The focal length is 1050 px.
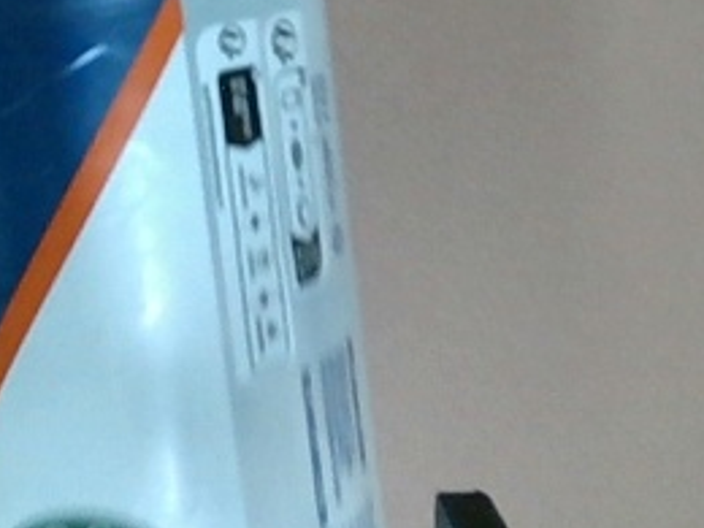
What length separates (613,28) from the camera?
9.15 inches

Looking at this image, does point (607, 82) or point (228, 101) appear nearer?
point (228, 101)

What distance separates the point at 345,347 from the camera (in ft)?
0.534

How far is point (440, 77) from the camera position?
0.221 metres

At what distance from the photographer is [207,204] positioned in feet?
0.440

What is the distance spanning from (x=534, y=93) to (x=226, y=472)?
0.402 feet

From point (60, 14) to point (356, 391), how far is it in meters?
0.076

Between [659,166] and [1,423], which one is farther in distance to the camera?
[659,166]

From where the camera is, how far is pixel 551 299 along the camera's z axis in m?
0.242

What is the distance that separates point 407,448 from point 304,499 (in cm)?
9.1

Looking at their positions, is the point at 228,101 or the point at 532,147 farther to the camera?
the point at 532,147

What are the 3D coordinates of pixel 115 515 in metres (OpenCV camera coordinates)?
(-0.031, 0.032, 0.136)

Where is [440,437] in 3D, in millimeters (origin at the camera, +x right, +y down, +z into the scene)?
(18, 37, 241)

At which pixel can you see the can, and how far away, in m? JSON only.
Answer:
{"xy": [115, 375], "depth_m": 0.133}

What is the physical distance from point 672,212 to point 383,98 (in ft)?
0.247

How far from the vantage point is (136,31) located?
4.95 inches

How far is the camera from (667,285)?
252mm

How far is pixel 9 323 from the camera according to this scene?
0.430 ft
